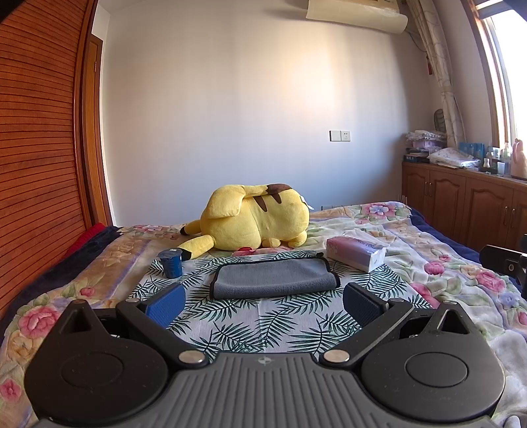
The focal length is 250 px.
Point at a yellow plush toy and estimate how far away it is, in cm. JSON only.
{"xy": [240, 216], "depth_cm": 80.8}
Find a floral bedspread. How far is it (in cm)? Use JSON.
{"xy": [421, 260], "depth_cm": 64.8}
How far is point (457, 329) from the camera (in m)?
0.067
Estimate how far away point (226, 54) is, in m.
1.496
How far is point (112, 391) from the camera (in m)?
0.040
